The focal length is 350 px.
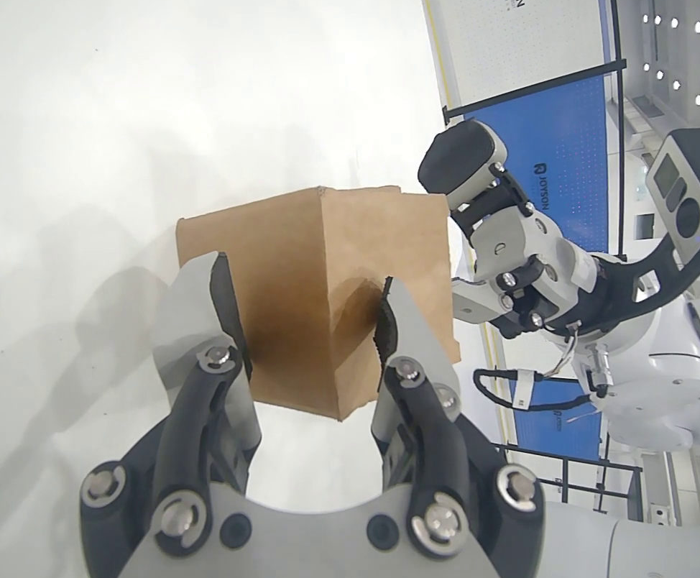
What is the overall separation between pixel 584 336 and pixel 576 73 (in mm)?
2834

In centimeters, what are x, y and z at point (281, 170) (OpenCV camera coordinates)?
(-4.4, -7.7, 21.9)

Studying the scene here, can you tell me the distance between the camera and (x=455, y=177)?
0.827 ft

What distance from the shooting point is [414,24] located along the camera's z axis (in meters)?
0.45

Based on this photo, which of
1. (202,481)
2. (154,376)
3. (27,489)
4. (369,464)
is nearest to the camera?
(202,481)

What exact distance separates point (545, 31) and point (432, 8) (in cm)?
76.7

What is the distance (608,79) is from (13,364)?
3.15m

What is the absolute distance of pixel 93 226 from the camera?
4.71 inches

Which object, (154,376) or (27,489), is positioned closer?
(27,489)

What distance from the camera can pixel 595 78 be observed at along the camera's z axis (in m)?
2.28

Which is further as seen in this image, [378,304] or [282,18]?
[282,18]

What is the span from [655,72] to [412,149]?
646.3 centimetres

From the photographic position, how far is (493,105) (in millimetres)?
2615

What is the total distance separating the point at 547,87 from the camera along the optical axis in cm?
241.5

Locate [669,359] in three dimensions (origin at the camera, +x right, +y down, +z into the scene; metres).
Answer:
(0.228, 0.050, 0.254)

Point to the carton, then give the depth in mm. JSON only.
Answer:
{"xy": [346, 261], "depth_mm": 120}

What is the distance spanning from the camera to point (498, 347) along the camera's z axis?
396.4 cm

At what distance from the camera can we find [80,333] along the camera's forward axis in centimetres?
11.6
